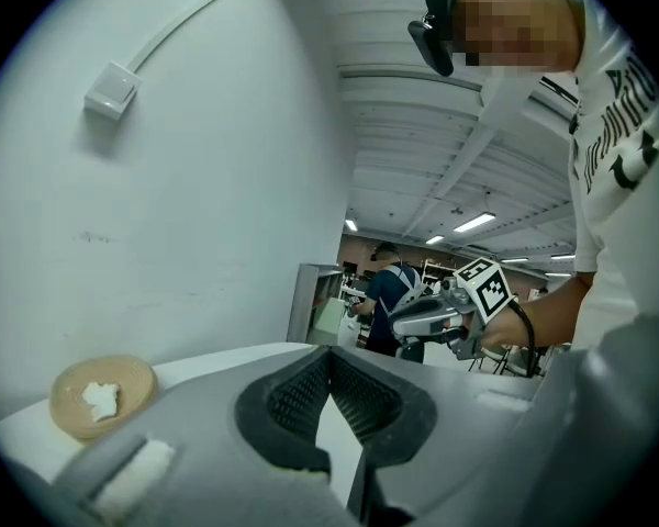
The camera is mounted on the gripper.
In terms of distance from the camera, by what margin does the surface at (359, 122) exceed the surface at (270, 314)? Use a full sentence.
Answer:
In this image, the surface at (359, 122) is behind the surface at (270, 314) by roughly 2 ft.
Between the surface at (412, 184) and the surface at (436, 334), which is further from where the shot was taken? Use a full sentence.
Answer:
Of the two, the surface at (436, 334) and the surface at (412, 184), the farther is the surface at (412, 184).
Which has the larger depth value, the surface at (422, 171) or the surface at (258, 132)? Use a full sentence.
Answer:
Of the surface at (422, 171) and the surface at (258, 132), the camera is farther from the surface at (422, 171).
What's the camera depth reading for the surface at (424, 231)? Use a full sentence.
Answer:
From the lens, the surface at (424, 231) is about 15 ft away.
How far would I have to move to get from the surface at (270, 314) to the surface at (422, 171) in a straight line? Use a full sentence.
Answer:
The vector from the surface at (270, 314) to the surface at (422, 171) has a length of 9 ft.
Measure the surface at (412, 184) to the surface at (424, 231), straight line. Use a full sentence.
Answer:
As the crow flies, the surface at (412, 184) to the surface at (424, 231) is 8 ft.
